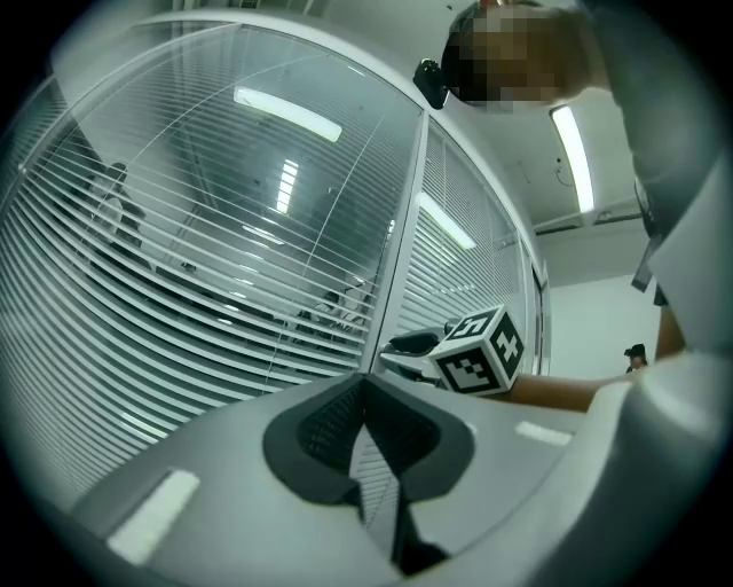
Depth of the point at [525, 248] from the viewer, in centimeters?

141.0 cm

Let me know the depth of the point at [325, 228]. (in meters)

0.320 m

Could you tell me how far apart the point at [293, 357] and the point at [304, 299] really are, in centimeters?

9.8 cm

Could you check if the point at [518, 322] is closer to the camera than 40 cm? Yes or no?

no

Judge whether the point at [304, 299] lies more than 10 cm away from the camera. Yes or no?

yes

